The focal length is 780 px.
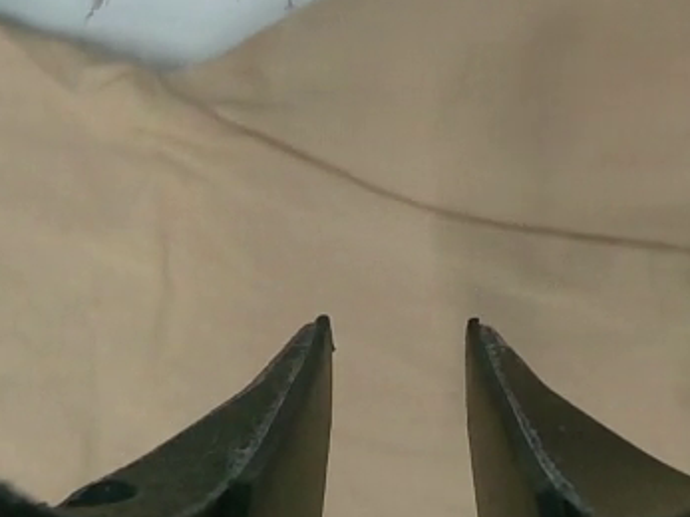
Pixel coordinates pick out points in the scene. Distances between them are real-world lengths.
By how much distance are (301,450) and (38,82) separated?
15.3cm

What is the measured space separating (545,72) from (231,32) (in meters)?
0.08

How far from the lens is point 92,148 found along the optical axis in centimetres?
21.6

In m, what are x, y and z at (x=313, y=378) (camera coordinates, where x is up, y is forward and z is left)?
(-0.018, 0.119, 0.005)

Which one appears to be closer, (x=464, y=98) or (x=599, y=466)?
(x=599, y=466)

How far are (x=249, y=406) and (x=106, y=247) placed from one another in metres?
0.13

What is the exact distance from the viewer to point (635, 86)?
0.19m

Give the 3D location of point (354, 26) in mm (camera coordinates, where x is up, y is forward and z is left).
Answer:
(60, 200, -3)

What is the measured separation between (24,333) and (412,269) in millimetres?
111

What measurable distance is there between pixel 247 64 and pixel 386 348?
0.08 m

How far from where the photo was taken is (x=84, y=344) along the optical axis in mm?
224

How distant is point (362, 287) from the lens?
210mm

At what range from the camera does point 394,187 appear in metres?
0.20

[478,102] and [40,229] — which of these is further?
[40,229]

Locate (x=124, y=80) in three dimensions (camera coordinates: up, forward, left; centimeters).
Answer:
(4.8, 21.2, 5.9)

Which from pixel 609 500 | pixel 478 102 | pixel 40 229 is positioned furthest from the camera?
pixel 40 229

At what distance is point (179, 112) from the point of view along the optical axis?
21.0 cm

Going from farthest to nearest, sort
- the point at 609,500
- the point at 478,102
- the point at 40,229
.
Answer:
the point at 40,229
the point at 478,102
the point at 609,500

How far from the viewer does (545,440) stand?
0.09 metres

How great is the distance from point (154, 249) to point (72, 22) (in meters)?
0.07

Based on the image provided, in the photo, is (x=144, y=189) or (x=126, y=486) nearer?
(x=126, y=486)

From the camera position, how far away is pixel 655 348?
0.654 ft

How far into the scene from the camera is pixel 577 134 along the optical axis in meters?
0.20
